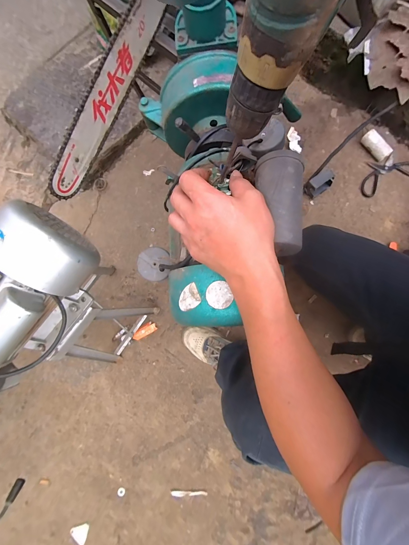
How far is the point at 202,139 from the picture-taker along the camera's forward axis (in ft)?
1.129

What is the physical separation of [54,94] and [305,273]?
3.752 feet

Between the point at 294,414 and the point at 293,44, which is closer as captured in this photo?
the point at 293,44

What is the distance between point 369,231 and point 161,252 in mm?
732

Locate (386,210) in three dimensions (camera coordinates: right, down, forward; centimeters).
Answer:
(59.4, -20.1, 74.9)

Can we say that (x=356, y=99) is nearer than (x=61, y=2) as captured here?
Yes

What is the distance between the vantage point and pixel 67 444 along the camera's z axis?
28.53 inches

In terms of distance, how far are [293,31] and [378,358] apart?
1.642ft

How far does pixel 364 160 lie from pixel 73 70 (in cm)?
115.8

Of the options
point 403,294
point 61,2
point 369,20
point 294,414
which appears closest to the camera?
point 369,20

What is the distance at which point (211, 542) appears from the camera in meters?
0.677

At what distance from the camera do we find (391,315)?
1.463 ft

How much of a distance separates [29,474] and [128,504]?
0.313 metres

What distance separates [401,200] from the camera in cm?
74.2

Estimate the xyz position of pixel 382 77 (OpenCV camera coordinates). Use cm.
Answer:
(51.3, -56.3, 66.3)

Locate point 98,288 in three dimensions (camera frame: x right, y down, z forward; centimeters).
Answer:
(-38.1, 5.6, 82.5)

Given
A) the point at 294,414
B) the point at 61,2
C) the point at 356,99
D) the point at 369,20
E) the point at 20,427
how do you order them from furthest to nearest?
the point at 61,2 → the point at 356,99 → the point at 20,427 → the point at 294,414 → the point at 369,20

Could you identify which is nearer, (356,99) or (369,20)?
(369,20)

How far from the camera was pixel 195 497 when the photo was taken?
0.692m

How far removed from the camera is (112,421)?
729 mm

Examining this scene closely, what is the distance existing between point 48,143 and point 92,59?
0.406m

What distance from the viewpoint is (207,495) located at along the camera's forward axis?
2.282 feet

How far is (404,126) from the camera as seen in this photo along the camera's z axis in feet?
2.485
